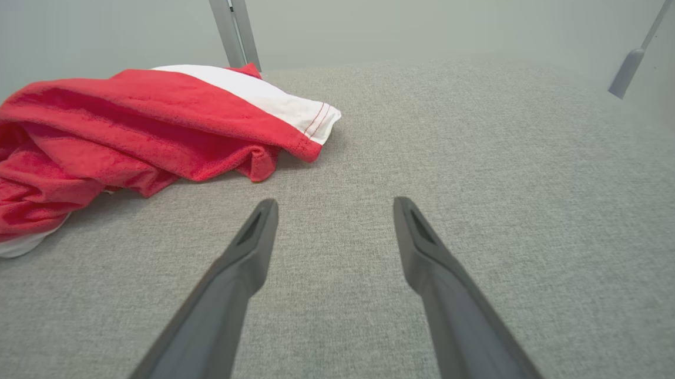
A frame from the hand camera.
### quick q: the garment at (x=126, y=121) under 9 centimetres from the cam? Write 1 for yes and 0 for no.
0

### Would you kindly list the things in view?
Red and white cloth, gripper fingers, grey surface, metal posts

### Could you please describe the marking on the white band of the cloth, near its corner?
There are thin red lines running across the white band near its end.

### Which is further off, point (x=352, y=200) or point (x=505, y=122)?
point (x=505, y=122)

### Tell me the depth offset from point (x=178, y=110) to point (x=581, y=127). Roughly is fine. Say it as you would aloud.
six centimetres

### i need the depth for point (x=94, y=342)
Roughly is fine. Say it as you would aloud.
fourteen centimetres

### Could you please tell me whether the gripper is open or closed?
The gripper is open.

